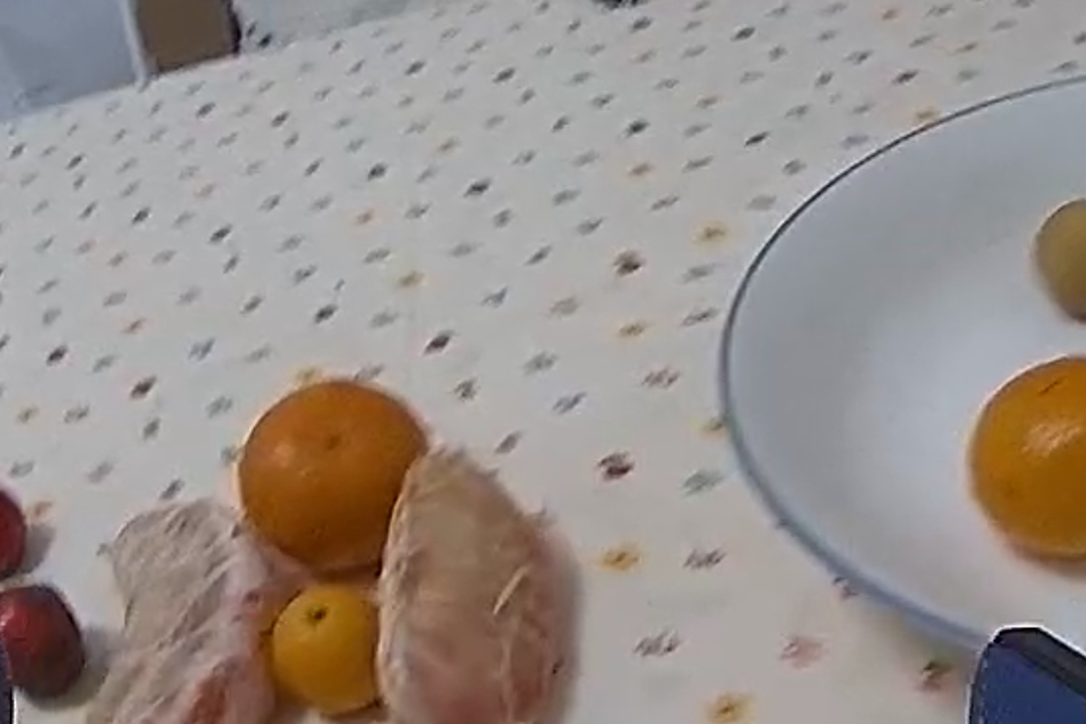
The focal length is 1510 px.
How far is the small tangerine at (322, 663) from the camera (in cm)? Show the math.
Physical size ≈ 2.7 cm
Edge pixels: (320, 582), (324, 716)
Size in pixels = sqrt((324 - 320)^2 + (716 - 582)^2) = 134 px
Distance from the camera = focal length * physical size / size in pixels = 1510 * 2.7 / 134 = 30.4 cm
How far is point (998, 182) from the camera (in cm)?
35.4
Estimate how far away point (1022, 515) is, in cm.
26.4
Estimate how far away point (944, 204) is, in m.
0.35
